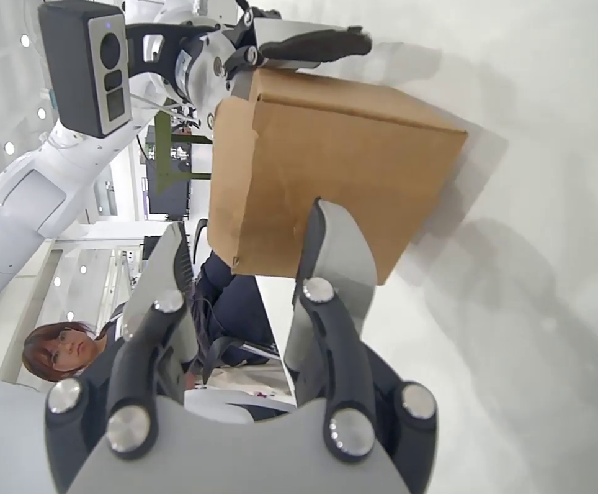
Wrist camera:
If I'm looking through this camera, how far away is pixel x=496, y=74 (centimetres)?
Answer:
~11.9cm.
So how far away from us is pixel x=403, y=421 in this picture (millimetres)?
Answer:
~67mm.
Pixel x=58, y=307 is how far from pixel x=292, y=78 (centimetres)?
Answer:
~614.2cm.
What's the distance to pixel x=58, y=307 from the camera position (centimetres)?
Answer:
~451.2cm.
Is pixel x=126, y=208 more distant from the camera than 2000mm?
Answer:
Yes.
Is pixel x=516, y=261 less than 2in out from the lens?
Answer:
No.
